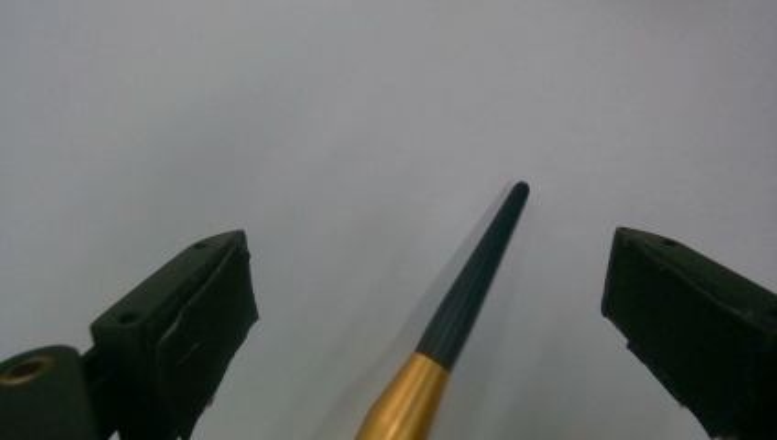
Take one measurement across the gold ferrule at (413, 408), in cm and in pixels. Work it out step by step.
Physical size ≈ 2.2 cm
Edges: (383, 393), (434, 419)
Size in the image = √((434 − 383)² + (419 − 393)²) = 57 px
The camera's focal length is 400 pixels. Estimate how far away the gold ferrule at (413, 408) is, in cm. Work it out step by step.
Distance from the camera = focal length × physical size ÷ size in the image = 400 × 2.2 ÷ 57 = 15.4 cm
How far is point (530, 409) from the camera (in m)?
0.171
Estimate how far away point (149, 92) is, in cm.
22.0
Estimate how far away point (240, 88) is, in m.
0.223
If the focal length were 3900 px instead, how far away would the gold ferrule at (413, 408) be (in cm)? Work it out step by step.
Distance from the camera = focal length × physical size ÷ size in the image = 3900 × 2.2 ÷ 57 = 150.5 cm
